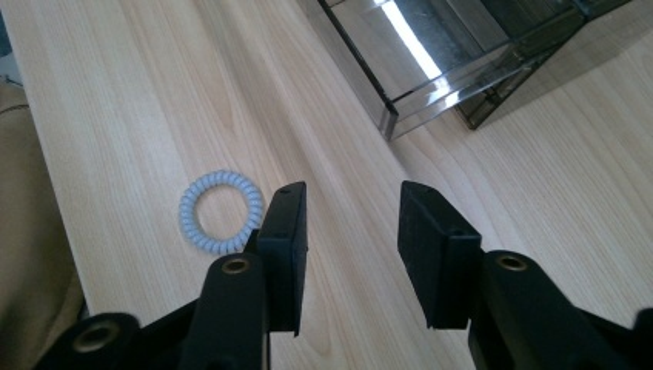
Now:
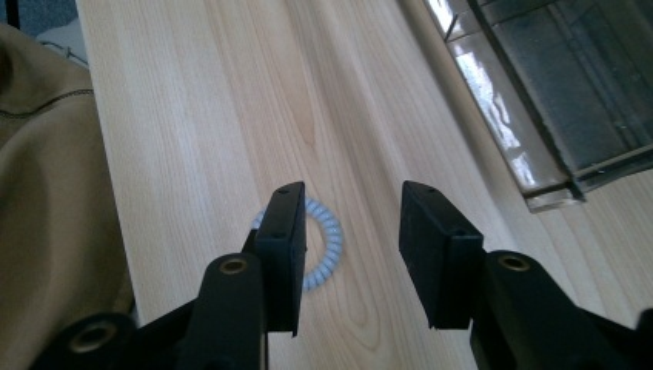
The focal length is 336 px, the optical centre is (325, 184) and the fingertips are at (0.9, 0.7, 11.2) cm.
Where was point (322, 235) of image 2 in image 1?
[245, 203]
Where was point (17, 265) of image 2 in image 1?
out of view
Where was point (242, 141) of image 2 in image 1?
[168, 131]
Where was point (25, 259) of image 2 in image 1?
out of view
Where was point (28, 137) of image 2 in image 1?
out of view
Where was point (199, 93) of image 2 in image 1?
[127, 95]
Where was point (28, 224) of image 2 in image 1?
out of view
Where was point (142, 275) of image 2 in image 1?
[86, 259]
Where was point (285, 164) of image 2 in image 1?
[208, 146]
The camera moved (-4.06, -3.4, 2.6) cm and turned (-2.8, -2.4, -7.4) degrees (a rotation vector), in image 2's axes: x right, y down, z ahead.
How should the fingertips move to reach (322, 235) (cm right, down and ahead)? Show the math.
In image 1: (245, 203)
Lens distortion: small
Corrected for the turn = (245, 203) rotated by (2.8, 2.4, 7.4) degrees = (259, 177)
Parallax in x = 259 − 322 = -63 px
Pixels from centre = 259 − 325 = -66 px
Depth = (focal length × move right − pixels from centre × move ahead) / parallax = (336 × (-4.06) − (-66) × 2.6) / (-63) = (-1364.16 − (-171.6)) / (-63) = -1192.56 / (-63) = 18.9 cm
Right of the camera = (x − centre x) × depth / focal length = (322 − 325) × 18.9 / 336 = -0.2 cm
Down from the camera = (y − centre y) × depth / focal length = (235 − 184) × 18.9 / 336 = 2.9 cm
Offset = (right, down, depth) − fingertips = (-0.2, 2.9, 18.9) − (0.9, 0.7, 11.2) = (-1.1, 2.2, 7.7) cm
If I closed now, would that point be between the fingertips? no
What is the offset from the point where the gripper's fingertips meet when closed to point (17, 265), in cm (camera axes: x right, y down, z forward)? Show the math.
In image 1: out of view, so can't triangulate
Estimated depth ≈ 17.7 cm
Right of the camera ≈ -16.4 cm
Down from the camera ≈ 4.3 cm
Offset = (right, down, depth) − fingertips = (-16.4, 4.3, 17.7) − (0.9, 0.7, 11.2) = (-17.3, 3.6, 6.5) cm
If I closed now, would that point be between the fingertips? no
